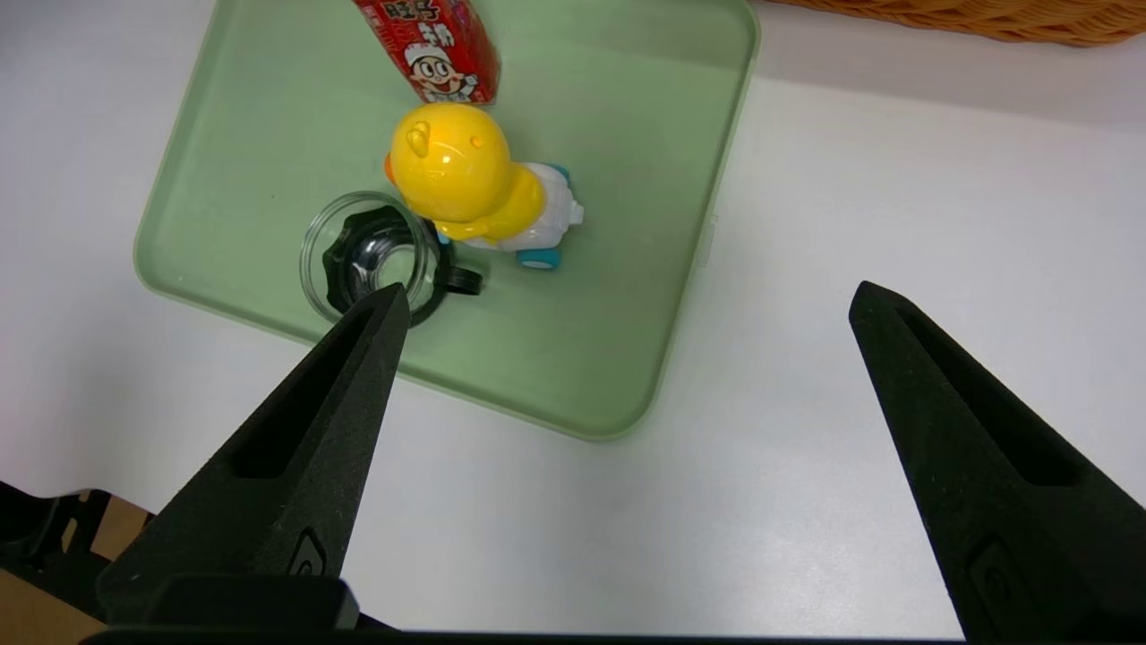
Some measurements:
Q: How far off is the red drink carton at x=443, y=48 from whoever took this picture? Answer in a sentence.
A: The distance between the lens and the red drink carton at x=443, y=48 is 317 millimetres.
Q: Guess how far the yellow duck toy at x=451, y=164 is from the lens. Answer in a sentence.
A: The depth of the yellow duck toy at x=451, y=164 is 243 millimetres.
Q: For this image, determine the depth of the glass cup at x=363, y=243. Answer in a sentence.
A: The glass cup at x=363, y=243 is at a depth of 347 millimetres.
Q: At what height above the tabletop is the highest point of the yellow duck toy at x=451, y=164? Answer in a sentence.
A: Measured up from the tabletop, the highest point of the yellow duck toy at x=451, y=164 is at 125 millimetres.
